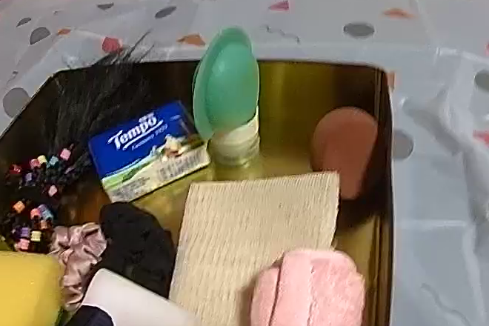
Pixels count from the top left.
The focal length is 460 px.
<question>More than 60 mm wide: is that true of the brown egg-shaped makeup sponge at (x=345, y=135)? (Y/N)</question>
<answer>N.</answer>
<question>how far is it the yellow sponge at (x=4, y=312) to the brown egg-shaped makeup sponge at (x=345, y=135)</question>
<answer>Roughly 227 mm.</answer>
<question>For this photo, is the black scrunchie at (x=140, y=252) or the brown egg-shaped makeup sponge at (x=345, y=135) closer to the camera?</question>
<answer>The black scrunchie.</answer>
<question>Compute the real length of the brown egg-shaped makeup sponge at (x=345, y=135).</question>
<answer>Roughly 58 mm.</answer>
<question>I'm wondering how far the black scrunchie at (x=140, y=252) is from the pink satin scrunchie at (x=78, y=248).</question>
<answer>Roughly 41 mm.</answer>
